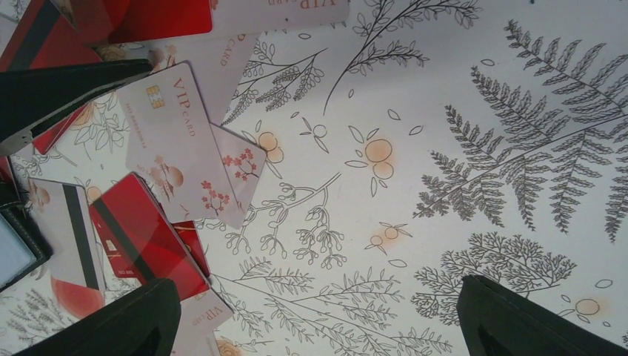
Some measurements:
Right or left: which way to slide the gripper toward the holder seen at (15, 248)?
left
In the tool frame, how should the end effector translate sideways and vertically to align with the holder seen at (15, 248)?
left: 0.236 meters and down: 0.079 meters
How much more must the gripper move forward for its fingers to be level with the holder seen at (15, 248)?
about 0.118 meters
